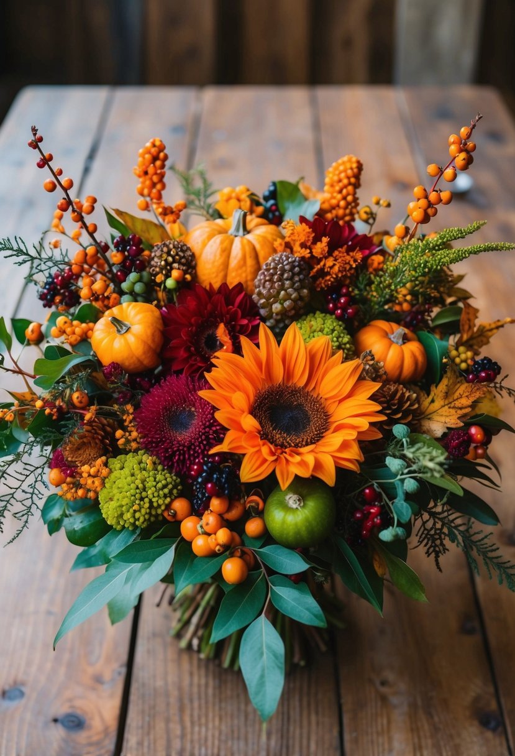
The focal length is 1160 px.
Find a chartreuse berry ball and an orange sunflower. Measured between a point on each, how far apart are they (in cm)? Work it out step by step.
Chartreuse berry ball: at (136, 490), depth ≈ 88.2 cm
Orange sunflower: at (292, 408), depth ≈ 91.9 cm
Difference across the image ≈ 13.5 cm
Depth difference = 91.9 − 88.2 = 3.7 cm
Straight-line distance = √(difference across the image² + depth difference²) = √(13.5² + 3.7²) = 14.0 cm
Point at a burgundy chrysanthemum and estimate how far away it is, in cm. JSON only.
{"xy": [177, 423], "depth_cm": 90.0}
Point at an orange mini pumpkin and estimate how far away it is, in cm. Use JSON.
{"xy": [232, 249], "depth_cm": 97.3}
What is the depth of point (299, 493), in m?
0.876
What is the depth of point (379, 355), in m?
0.942
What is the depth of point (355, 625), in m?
1.098
